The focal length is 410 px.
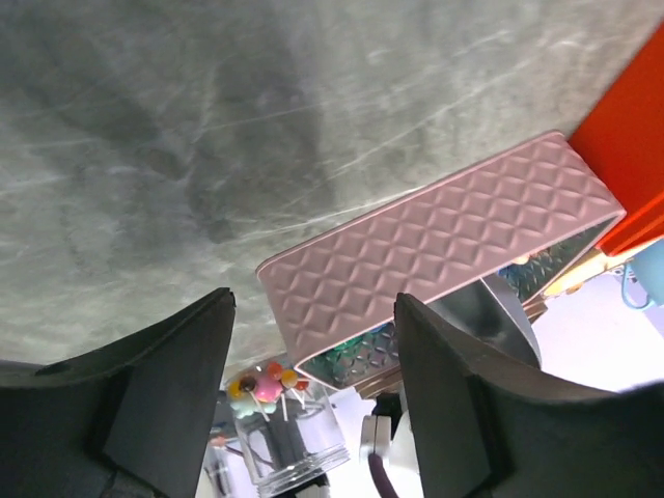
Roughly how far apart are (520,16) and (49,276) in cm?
17.8

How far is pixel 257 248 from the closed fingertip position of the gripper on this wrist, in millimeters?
46

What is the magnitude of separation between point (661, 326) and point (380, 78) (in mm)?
1021

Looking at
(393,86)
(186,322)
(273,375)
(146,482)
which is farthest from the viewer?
(273,375)

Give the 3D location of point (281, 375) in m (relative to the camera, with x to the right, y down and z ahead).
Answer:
(-0.042, 0.107, 0.351)

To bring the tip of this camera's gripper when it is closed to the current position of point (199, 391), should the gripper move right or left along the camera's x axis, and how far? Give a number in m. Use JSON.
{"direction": "left", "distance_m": 0.030}

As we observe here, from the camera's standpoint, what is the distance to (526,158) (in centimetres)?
19.4

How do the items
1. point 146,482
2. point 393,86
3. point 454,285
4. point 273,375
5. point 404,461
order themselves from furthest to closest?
point 273,375 > point 404,461 > point 454,285 > point 393,86 > point 146,482

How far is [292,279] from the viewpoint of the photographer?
0.611 ft

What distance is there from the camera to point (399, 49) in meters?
0.12

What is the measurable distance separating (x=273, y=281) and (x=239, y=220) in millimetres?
41

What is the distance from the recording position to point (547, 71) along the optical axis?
0.15 m

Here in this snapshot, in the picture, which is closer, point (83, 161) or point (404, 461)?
point (83, 161)

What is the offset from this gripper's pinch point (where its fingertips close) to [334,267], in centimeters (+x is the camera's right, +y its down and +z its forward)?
(0.8, -1.1, 3.5)

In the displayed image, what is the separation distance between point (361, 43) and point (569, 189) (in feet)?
0.42

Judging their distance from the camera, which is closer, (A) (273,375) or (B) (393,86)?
(B) (393,86)

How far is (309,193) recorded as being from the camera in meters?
0.16

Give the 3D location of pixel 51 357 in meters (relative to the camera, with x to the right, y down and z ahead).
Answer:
(-0.133, 0.051, 0.192)

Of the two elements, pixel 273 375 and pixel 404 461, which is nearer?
pixel 404 461

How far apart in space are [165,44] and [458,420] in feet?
0.33

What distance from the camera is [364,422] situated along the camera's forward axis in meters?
0.20

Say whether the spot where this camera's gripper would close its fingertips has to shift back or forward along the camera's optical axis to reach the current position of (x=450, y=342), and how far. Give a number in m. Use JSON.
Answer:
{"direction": "back", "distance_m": 0.055}

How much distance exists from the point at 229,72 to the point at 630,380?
1.03 meters

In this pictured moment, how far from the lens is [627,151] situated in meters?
0.19

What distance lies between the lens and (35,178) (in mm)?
105

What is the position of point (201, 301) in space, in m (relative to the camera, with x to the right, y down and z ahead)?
(-0.040, 0.015, 0.125)

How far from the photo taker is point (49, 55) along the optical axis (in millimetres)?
82
